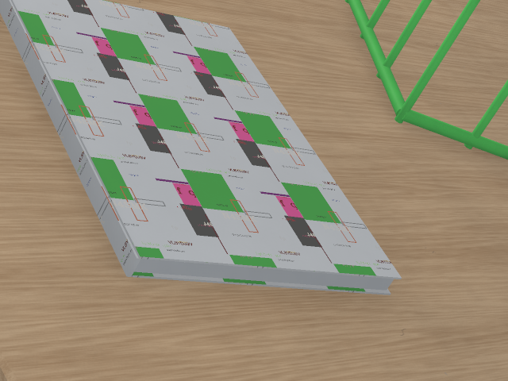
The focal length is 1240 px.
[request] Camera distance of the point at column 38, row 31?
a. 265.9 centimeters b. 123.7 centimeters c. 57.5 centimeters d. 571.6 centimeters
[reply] c
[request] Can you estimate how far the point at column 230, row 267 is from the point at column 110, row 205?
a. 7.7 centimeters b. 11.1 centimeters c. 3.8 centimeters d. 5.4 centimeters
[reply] d
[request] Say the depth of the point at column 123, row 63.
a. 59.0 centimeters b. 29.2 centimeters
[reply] a
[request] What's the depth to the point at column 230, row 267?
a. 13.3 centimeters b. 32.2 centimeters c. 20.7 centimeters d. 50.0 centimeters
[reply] d
